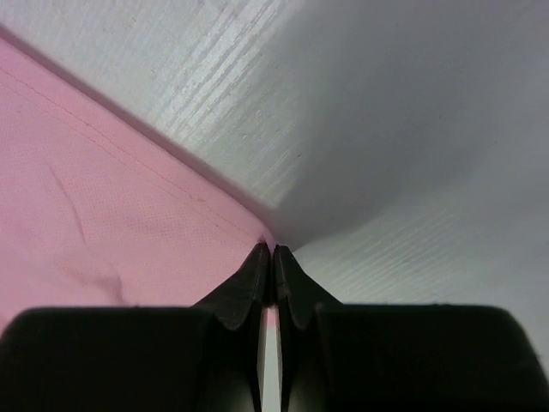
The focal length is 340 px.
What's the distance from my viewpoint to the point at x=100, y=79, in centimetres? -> About 11.9 cm
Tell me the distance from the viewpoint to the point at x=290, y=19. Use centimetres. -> About 10.0 cm
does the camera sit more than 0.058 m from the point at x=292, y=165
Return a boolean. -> True
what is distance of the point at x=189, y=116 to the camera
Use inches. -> About 4.8 in
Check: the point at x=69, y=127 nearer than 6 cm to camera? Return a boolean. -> False
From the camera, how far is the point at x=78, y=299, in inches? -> About 7.7 in
